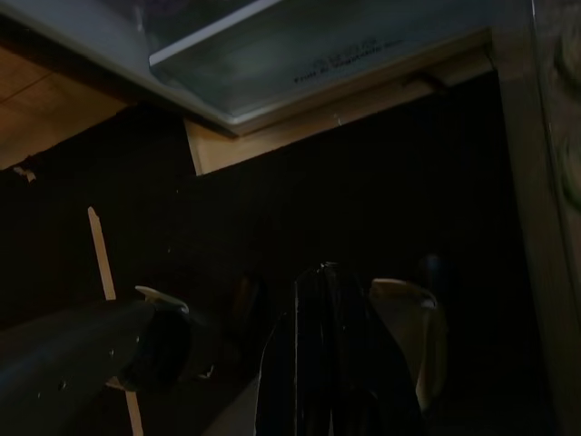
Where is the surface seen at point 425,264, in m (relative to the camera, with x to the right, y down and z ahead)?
(0.219, 0.083, 0.596)

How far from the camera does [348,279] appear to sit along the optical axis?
9.1 centimetres

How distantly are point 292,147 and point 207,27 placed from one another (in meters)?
0.299

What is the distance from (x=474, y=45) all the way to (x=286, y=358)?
0.634 metres

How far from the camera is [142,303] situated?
367 millimetres

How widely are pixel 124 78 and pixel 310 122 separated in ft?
1.124

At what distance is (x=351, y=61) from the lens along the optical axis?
549 millimetres

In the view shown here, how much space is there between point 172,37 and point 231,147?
30.6cm

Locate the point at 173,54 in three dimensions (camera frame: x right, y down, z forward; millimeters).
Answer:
(-144, -195, 447)

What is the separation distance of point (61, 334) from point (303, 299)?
10.07 inches

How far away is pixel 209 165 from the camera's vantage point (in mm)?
754

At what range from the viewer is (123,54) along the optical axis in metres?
0.417

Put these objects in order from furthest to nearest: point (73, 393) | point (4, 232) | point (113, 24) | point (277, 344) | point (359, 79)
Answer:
point (4, 232), point (359, 79), point (113, 24), point (73, 393), point (277, 344)

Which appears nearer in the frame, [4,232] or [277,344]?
[277,344]

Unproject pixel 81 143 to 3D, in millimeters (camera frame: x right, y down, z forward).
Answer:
(-511, -169, 883)

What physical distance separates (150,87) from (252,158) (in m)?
0.279

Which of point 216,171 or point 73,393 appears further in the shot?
point 216,171

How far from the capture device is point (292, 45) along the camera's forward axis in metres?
0.488

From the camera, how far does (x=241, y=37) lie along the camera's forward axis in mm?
447

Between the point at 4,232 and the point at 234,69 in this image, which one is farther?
the point at 4,232

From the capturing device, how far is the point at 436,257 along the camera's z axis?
0.592 metres

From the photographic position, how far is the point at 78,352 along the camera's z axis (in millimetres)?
266

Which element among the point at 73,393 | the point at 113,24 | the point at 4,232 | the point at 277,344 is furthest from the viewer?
the point at 4,232
